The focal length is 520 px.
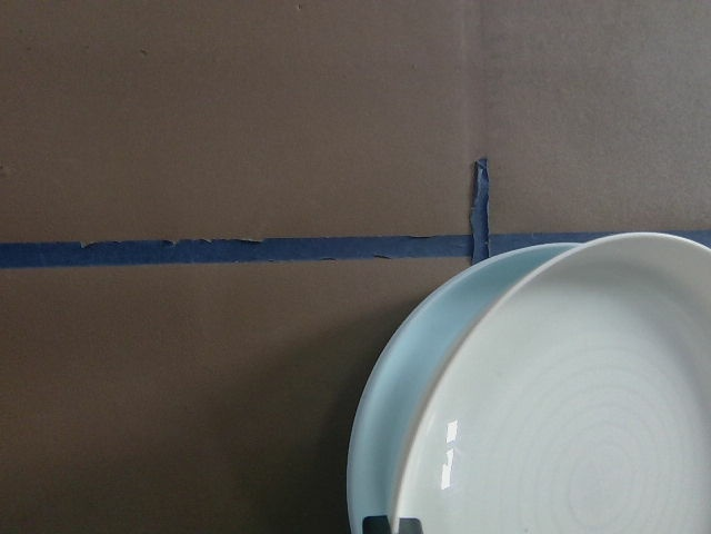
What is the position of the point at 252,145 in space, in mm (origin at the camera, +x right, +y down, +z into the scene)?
(-42, -54, 216)

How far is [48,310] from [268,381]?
88 mm

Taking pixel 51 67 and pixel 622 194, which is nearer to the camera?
pixel 51 67

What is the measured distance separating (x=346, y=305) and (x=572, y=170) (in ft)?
0.409

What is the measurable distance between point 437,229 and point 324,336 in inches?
2.66

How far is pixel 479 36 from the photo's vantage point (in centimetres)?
23.7

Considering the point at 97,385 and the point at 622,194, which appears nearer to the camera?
the point at 97,385

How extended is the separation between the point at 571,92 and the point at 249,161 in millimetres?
154

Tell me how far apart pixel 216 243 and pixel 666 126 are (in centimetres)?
22.2

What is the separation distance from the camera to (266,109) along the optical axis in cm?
21.8

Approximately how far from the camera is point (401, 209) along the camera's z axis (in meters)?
0.227

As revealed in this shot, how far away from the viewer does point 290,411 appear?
0.215m

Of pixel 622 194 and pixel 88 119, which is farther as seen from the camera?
pixel 622 194

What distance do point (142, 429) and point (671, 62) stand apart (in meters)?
0.296

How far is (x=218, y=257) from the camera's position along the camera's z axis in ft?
0.695

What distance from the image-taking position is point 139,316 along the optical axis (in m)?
0.205

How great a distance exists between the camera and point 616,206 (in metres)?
0.249

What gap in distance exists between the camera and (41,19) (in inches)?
7.95

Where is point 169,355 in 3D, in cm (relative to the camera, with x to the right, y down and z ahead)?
(-7.3, 3.1, 20.7)

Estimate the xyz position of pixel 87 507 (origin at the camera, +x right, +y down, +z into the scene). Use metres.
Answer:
(-0.102, 0.088, 0.198)

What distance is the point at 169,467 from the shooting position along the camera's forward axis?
8.06 inches
